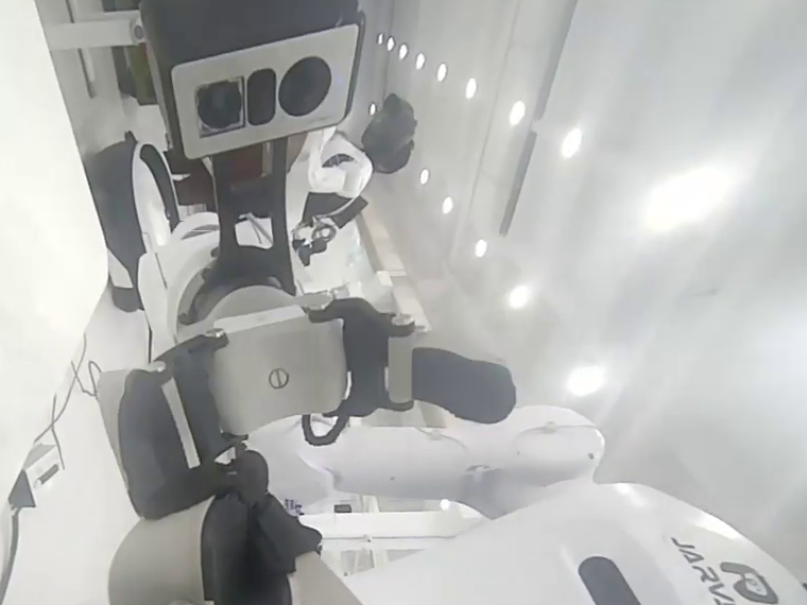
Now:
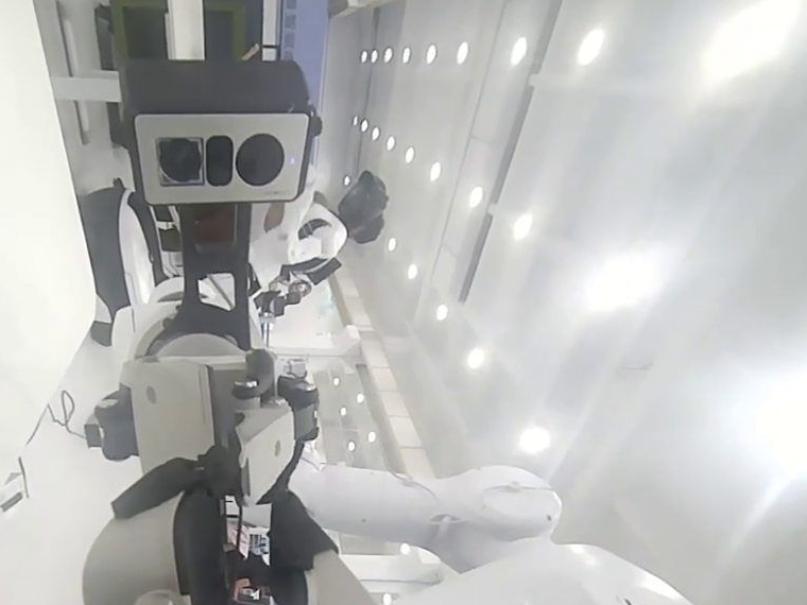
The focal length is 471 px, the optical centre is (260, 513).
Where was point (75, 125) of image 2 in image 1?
[80, 77]
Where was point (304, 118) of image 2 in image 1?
moved
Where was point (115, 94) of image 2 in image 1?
[121, 37]
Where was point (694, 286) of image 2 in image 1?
[773, 191]
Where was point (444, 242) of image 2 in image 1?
[481, 168]
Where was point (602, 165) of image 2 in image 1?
[665, 57]
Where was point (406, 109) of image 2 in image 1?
[436, 18]
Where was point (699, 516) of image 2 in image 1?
[770, 453]
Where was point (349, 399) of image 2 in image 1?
hidden
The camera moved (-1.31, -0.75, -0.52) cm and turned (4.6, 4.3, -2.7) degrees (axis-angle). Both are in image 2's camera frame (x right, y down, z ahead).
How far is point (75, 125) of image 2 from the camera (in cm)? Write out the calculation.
In image 1: (80, 77)
Lens distortion: small
Without the rotation = (80, 77) rotated by (-4.6, -4.3, 2.7) degrees = (72, 123)
Disparity in x = 72 - 75 = -3 px, too small to triangulate
Estimated depth ~ 217.3 cm
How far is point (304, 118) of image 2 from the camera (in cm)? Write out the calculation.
In image 1: it moved, so can't triangulate
Estimated depth ~ 18.4 cm
